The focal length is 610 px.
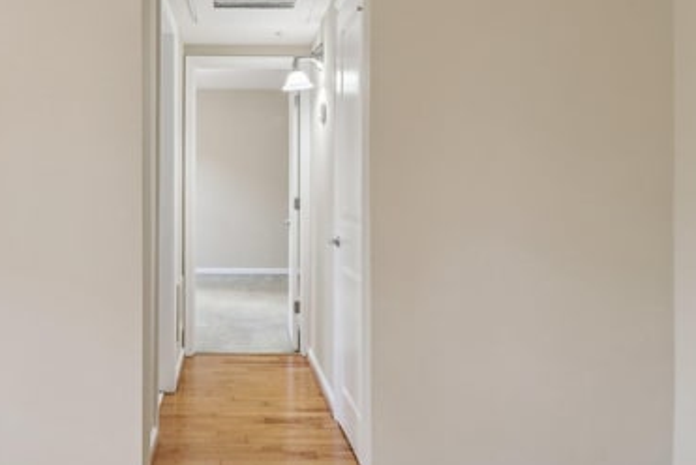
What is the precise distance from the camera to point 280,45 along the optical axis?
14.3ft

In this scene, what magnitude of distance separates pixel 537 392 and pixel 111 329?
1538mm

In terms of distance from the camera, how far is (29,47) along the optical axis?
77.5 inches

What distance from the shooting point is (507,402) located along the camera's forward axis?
2.32 m

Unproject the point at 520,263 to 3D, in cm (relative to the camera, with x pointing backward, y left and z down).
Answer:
(-231, -60, 11)

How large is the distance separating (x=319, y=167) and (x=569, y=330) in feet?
6.25

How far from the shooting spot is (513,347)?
2317 millimetres

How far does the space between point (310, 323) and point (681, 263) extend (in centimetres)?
253

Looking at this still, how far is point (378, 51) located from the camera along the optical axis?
2187mm

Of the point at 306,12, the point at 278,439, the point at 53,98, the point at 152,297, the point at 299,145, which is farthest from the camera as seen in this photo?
the point at 299,145

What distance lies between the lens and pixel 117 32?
202cm

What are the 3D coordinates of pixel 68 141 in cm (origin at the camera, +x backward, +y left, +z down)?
(-202, 99, -32)

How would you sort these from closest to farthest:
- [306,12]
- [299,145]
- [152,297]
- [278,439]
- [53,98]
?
[53,98] < [152,297] < [278,439] < [306,12] < [299,145]

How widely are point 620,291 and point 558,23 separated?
0.98 m

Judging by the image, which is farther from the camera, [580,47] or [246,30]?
[246,30]

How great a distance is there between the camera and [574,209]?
232 cm

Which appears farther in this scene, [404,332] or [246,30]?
[246,30]

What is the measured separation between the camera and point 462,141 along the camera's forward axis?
88.6 inches

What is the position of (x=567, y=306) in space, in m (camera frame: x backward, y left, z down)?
(-2.34, -0.76, 0.26)

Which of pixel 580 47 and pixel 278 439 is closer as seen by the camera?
pixel 580 47

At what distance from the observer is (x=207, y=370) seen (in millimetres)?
4022

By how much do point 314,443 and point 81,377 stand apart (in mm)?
1252

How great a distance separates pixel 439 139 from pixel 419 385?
34.7 inches
